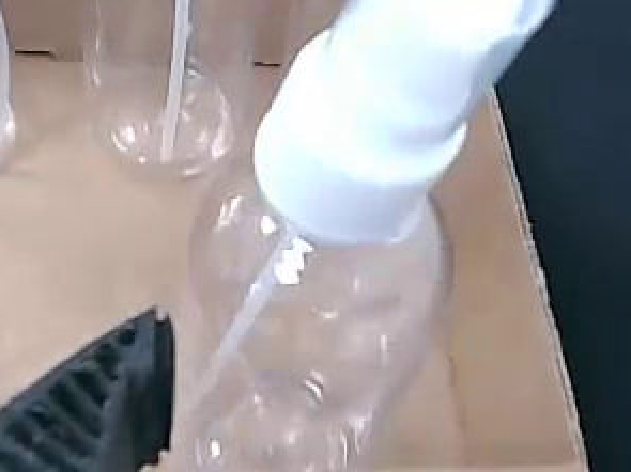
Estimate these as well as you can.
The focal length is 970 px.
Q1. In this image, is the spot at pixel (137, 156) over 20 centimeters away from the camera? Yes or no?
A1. Yes.

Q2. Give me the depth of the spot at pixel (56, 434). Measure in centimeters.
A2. 10.6

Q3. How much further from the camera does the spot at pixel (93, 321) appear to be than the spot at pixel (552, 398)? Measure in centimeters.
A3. 5.5

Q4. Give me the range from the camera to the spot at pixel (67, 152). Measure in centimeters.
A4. 28.8

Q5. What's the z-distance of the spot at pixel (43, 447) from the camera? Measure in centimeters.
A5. 10.3

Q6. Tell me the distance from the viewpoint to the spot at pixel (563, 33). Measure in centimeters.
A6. 33.2

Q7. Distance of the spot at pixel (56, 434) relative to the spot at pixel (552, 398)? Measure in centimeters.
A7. 12.5

